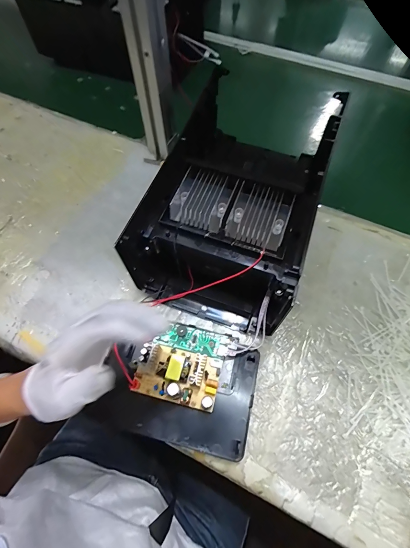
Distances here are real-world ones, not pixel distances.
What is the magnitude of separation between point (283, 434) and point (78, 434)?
356 mm

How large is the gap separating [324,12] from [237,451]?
1370mm

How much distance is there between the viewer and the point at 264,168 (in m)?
0.55

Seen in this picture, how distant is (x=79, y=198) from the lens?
515 mm

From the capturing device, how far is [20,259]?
0.46 m

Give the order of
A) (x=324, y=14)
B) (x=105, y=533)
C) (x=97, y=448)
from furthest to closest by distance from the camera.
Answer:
(x=324, y=14) > (x=97, y=448) > (x=105, y=533)

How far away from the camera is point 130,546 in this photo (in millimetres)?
288

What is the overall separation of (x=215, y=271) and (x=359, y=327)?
21.1 cm

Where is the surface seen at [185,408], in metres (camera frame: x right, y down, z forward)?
(-0.023, 0.160, 0.346)

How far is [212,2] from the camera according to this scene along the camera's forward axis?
0.97 m

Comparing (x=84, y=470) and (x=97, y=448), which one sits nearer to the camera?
(x=84, y=470)

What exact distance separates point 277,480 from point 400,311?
272 mm

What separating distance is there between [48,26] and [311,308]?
0.80m

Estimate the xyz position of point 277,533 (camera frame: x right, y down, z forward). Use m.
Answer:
(0.182, 0.654, 0.735)

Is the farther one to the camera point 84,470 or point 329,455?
point 84,470

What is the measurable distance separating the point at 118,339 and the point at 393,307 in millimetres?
378

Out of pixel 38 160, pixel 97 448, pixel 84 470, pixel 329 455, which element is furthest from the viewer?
pixel 38 160

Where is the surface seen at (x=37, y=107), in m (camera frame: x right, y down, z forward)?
(-0.366, -0.364, 0.636)

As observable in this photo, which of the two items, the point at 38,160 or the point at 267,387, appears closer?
the point at 267,387

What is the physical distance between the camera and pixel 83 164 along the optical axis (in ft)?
1.78

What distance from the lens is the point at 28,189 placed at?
0.52m

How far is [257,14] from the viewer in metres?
1.00

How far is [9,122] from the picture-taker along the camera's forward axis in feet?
1.96
